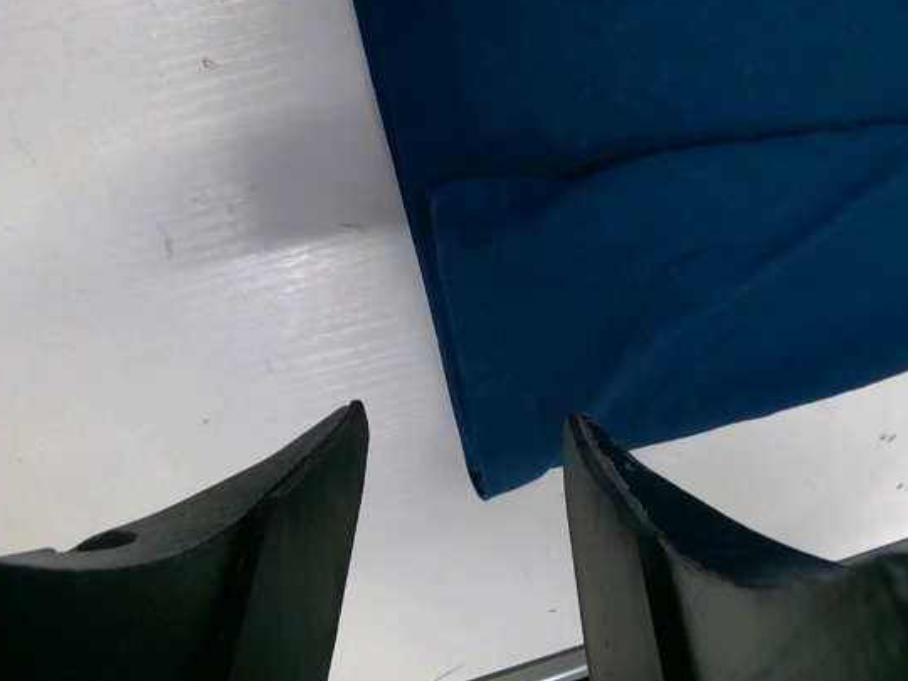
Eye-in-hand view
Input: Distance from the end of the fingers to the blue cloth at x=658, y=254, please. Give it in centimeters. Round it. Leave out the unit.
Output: 11
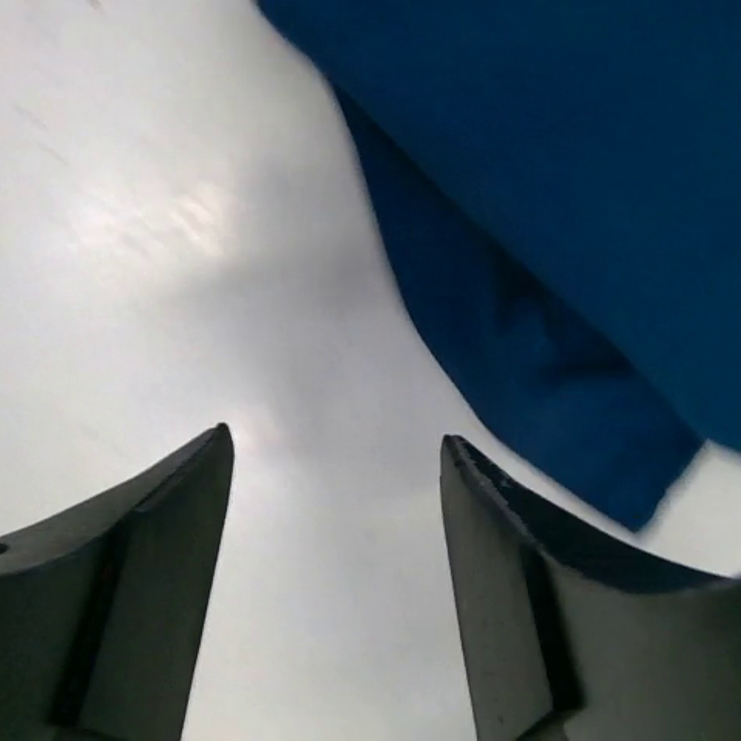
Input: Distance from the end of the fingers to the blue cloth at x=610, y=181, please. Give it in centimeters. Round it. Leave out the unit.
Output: 18
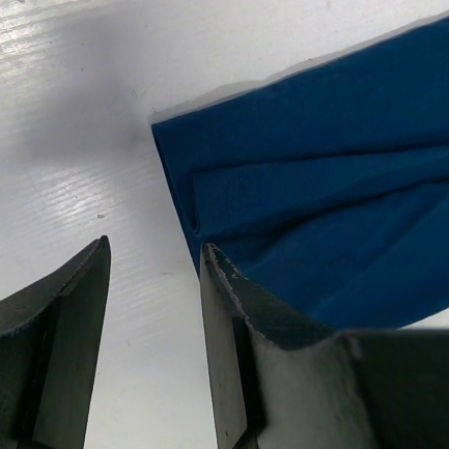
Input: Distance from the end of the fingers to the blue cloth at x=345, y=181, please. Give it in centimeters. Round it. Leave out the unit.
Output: 15
